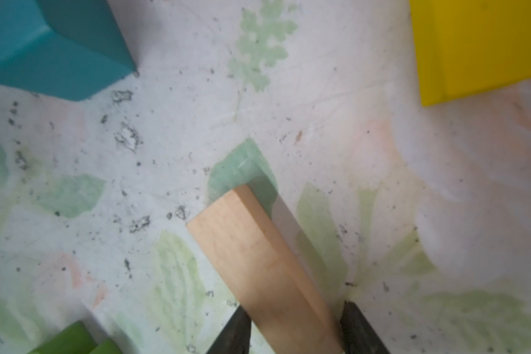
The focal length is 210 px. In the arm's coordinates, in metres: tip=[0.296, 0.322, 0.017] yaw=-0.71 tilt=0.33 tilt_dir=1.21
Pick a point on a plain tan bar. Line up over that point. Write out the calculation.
Plain tan bar: at (261, 272)
Where the gripper would land: (293, 315)
Gap right in the image ≈ -0.011 m
Gap up in the image ≈ 0.025 m
Image right, in the arm's axes = (cos(yaw), sin(yaw)) = (cos(-0.71), sin(-0.71)) = (0.758, -0.652)
Image up, in the arm's axes = (-sin(yaw), cos(yaw)) = (0.652, 0.758)
Move = gap right × image right + gap up × image up = -0.011 × (0.758, -0.652) + 0.025 × (0.652, 0.758) = (0.008, 0.026) m
Goal = tip + move = (0.296, 0.322) + (0.008, 0.026) = (0.304, 0.348) m
Distance to move = √(0.008² + 0.026²) = 0.027 m
Lined up already (within 0.02 m)? 0.027 ≥ 0.02, so no
